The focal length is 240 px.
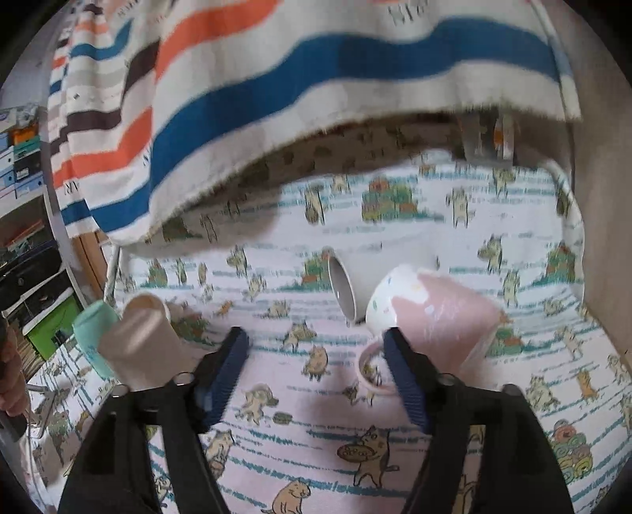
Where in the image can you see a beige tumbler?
(137, 339)

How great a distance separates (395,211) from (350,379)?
215mm

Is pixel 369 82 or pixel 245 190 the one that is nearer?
pixel 369 82

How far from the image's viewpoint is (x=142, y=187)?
34.7 centimetres

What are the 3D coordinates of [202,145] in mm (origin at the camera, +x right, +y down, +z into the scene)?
(-131, -140, 232)

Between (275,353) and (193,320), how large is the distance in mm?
170

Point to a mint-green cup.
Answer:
[93, 336]

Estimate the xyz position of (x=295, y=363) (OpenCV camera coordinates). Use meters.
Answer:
(-0.021, 0.099, 0.236)

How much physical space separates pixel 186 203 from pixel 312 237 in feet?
0.600

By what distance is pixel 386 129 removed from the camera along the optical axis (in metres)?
0.387

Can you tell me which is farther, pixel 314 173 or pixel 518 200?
pixel 314 173

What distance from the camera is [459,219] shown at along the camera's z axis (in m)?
0.277

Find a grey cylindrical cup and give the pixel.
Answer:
(343,284)

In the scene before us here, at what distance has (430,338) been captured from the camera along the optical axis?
146 millimetres

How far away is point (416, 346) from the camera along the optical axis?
0.154 m

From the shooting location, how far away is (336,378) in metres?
0.207

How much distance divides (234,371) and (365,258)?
18.5 cm

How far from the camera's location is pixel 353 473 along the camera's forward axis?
0.399 ft

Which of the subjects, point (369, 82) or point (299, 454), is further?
point (369, 82)

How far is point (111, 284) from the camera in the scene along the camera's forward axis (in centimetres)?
46.9
